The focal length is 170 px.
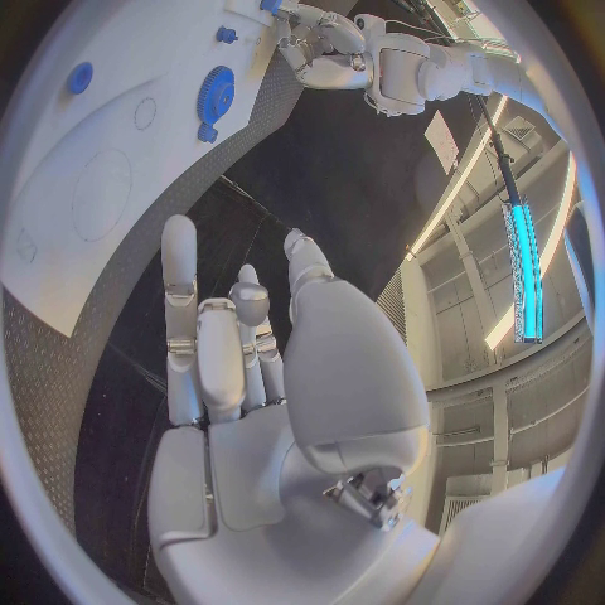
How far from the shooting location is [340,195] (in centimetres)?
84.5

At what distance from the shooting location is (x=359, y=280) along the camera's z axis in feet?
3.518

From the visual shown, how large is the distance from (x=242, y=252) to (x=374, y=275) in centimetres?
82.7

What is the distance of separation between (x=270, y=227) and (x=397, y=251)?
81.1 cm

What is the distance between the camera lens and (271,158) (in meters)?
0.768

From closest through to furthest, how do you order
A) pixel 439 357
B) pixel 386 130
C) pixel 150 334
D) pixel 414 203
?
pixel 150 334, pixel 386 130, pixel 414 203, pixel 439 357

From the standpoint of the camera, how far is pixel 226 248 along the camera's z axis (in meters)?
0.776

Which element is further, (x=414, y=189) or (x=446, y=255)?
(x=446, y=255)

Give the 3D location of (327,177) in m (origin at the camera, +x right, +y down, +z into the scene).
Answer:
(0.163, -0.536, 0.804)

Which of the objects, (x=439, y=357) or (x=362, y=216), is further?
(x=439, y=357)

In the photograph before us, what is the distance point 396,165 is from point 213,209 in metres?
1.018

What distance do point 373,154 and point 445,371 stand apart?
2763mm

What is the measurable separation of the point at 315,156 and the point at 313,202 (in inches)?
7.91

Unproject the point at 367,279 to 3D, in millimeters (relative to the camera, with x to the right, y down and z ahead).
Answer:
(470, -123, 1065)

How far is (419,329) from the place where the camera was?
6.106 feet

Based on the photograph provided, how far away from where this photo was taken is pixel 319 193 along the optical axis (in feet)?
2.781

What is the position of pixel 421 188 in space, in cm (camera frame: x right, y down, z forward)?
(75.3, -55.1, 76.8)

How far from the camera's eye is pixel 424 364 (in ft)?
5.655

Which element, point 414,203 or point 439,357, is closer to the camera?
point 414,203

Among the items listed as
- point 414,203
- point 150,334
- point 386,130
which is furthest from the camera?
point 414,203

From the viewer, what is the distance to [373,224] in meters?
0.903

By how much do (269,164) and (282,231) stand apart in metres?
0.322

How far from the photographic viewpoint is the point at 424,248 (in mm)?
2616
